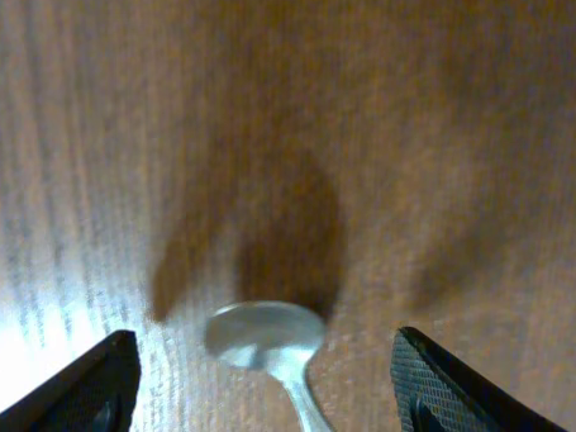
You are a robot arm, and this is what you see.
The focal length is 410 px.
How far in front of the end effector tip, along its axis, is the spoon near (x=265, y=332)?
=> It's 1.0 centimetres.
